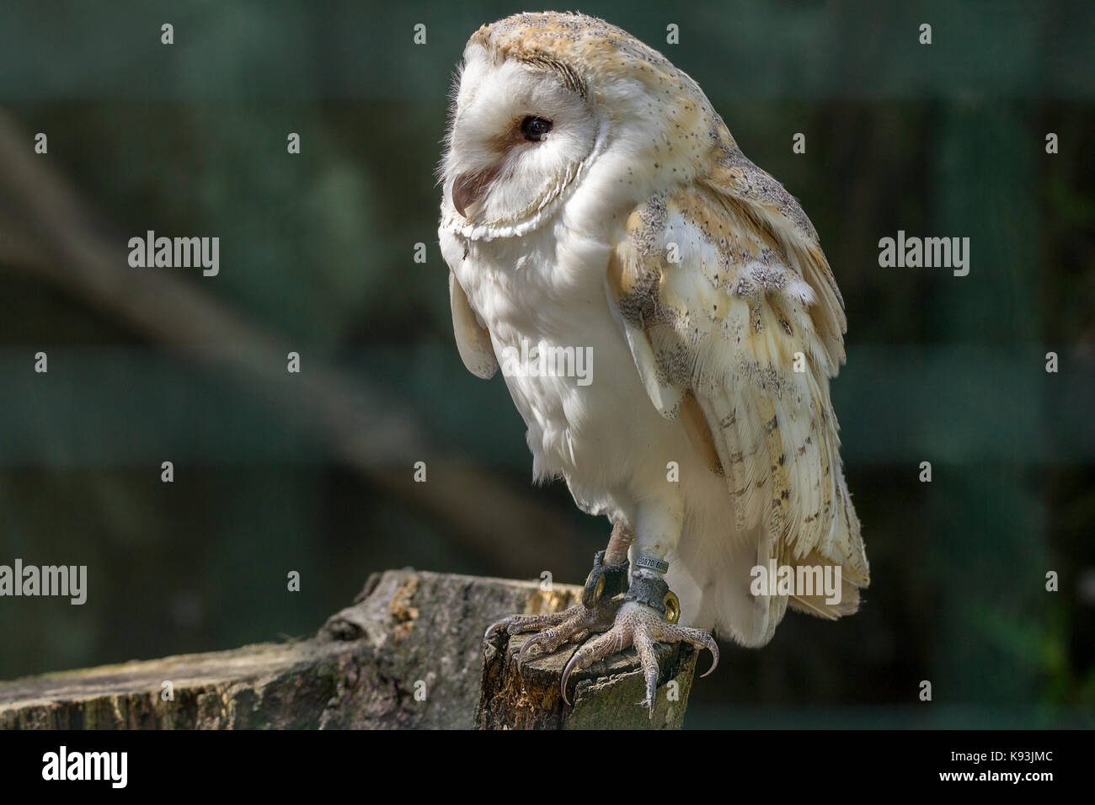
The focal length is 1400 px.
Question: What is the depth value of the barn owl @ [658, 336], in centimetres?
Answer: 65.3cm

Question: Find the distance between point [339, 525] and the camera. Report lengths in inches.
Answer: 36.8in

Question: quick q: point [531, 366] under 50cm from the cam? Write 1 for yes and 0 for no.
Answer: 0

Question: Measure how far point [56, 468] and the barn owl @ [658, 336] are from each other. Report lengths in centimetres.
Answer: 45.9cm

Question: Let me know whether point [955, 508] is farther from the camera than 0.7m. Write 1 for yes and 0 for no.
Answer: 1

